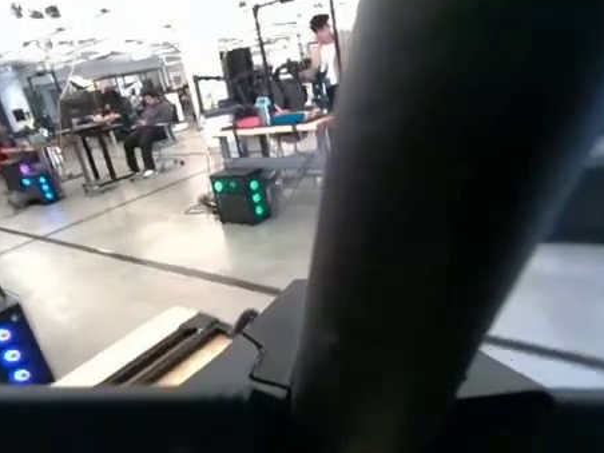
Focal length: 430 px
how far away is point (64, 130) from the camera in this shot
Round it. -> 5.2 meters
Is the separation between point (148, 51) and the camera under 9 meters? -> yes
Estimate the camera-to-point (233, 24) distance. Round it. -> 4.3 meters
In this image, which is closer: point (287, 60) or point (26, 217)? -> point (287, 60)
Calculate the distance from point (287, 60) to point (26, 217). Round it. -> 3.8 meters
